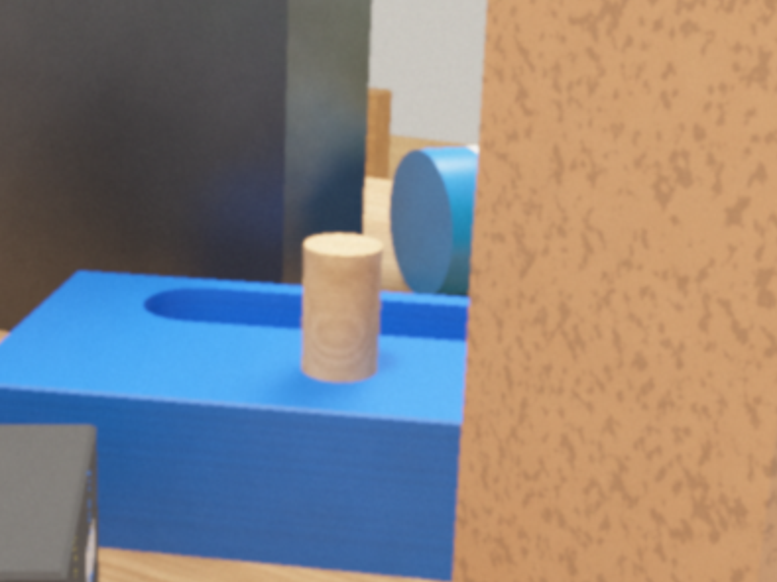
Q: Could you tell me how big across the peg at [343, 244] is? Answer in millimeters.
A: 14 mm
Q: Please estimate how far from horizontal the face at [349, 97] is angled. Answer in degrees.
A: 90°
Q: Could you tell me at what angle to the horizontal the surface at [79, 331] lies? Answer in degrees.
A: 0°
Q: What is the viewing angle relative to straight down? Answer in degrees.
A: 73°
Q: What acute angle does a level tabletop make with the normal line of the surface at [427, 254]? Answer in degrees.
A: 0°
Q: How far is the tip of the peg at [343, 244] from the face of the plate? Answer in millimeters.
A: 24 mm
